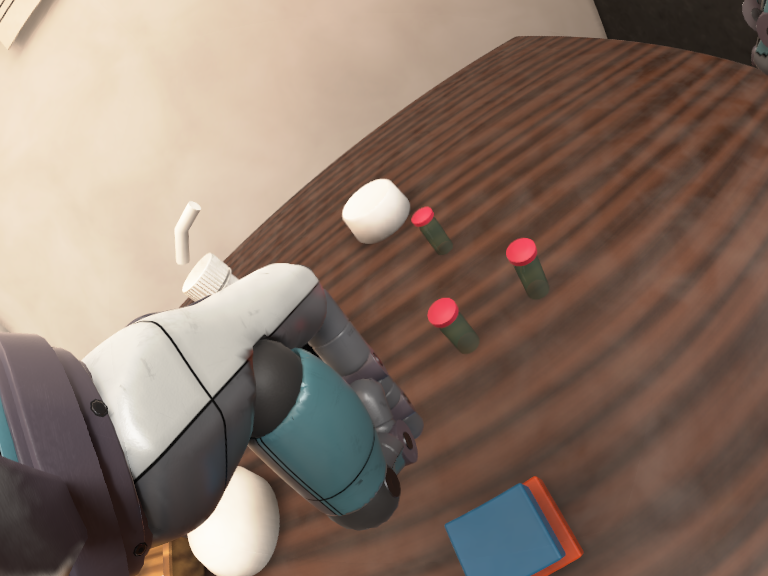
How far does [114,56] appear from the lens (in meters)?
0.640

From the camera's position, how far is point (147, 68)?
70.5 centimetres

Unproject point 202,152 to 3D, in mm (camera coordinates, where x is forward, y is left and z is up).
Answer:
(907, 548, 409)

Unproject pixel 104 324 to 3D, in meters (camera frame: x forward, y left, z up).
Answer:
(1.095, 1.126, -0.147)

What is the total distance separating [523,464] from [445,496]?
0.064 meters

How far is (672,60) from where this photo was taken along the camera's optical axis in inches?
13.56

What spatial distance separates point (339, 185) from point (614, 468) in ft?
2.232

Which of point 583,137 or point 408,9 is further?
point 408,9

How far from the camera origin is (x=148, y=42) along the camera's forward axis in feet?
2.169

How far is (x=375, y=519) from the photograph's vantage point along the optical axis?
0.341 feet

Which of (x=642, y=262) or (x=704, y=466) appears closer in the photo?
(x=704, y=466)

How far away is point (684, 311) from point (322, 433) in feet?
0.880

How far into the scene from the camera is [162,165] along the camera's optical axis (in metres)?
0.883

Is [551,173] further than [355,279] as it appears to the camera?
No

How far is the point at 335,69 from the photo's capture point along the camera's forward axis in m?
0.887

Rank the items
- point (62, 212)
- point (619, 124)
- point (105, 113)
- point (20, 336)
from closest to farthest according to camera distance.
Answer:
point (20, 336) < point (619, 124) < point (105, 113) < point (62, 212)

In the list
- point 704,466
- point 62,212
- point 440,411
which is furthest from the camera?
point 62,212

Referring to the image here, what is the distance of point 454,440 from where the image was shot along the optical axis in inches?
10.13

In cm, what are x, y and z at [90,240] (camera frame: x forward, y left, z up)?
(91.1, 102.0, 16.5)

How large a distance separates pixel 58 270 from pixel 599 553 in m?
1.571

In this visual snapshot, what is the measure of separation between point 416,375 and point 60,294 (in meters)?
1.446

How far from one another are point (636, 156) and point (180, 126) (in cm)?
108.6

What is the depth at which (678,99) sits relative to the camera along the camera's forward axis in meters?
0.302
